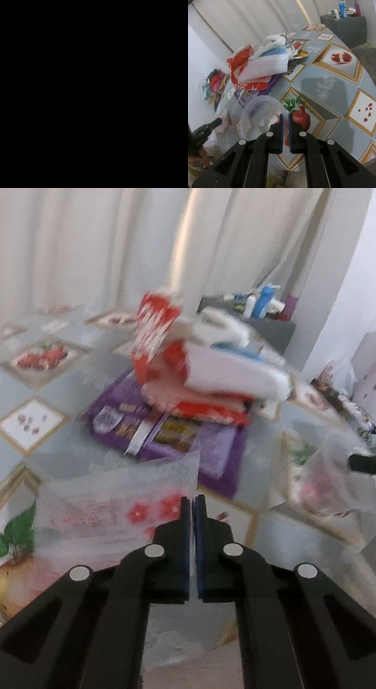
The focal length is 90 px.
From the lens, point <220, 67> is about 100.9 centimeters away.
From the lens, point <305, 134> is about 7.2 centimeters away.
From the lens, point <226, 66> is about 102.2 centimeters away.
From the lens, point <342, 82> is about 12.8 centimeters away.
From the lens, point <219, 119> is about 19.2 centimeters away.
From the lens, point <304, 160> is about 9.6 centimeters away.
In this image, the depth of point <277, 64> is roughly 19.4 centimeters.
